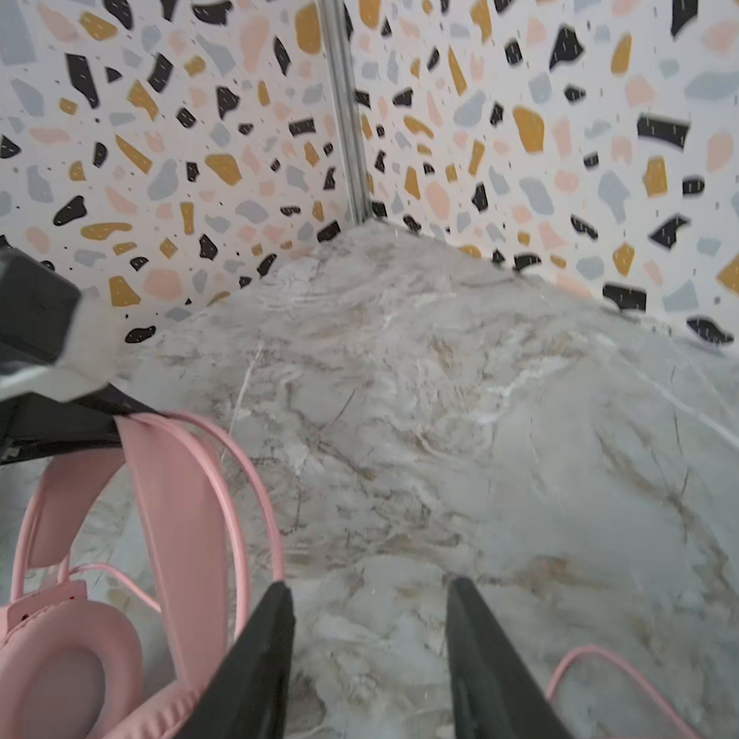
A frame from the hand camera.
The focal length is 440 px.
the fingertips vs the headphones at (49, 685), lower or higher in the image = higher
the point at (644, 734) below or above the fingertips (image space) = below
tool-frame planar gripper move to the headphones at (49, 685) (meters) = left: 0.185, down: 0.190
